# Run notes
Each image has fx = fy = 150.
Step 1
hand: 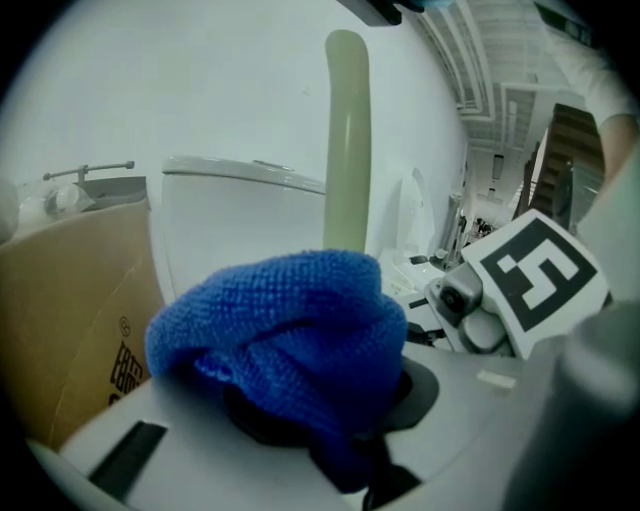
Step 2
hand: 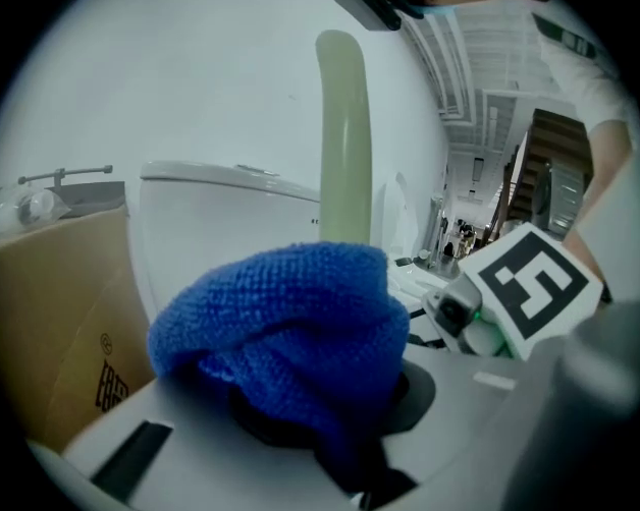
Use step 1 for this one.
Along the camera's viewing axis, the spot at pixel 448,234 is 1832 millimeters out.
